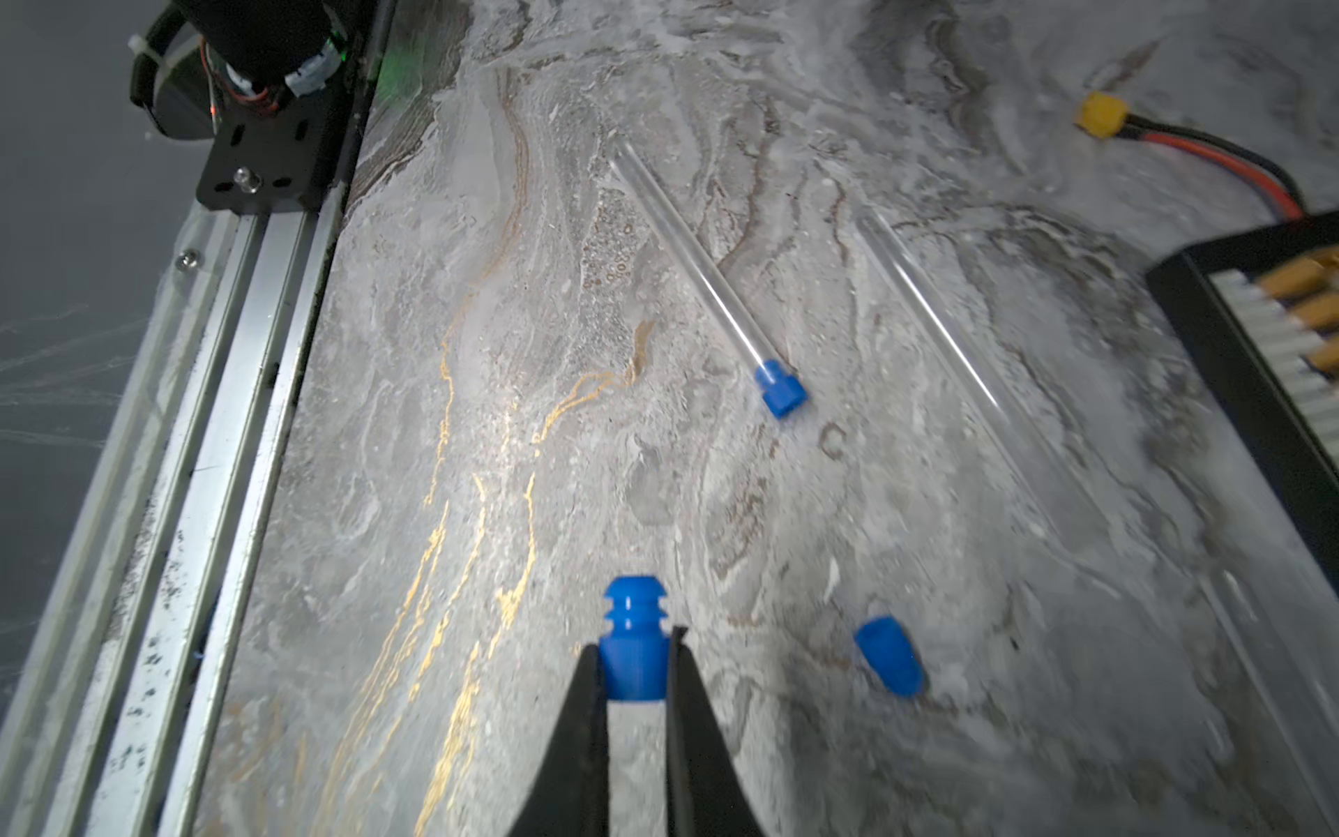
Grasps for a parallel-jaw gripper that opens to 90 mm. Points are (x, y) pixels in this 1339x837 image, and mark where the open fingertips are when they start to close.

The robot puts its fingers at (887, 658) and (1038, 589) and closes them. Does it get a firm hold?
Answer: No

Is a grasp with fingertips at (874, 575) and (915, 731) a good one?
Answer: Yes

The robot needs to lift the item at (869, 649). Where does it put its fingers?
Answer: [[822, 686], [944, 622]]

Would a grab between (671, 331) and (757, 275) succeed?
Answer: Yes

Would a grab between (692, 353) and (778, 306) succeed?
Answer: Yes

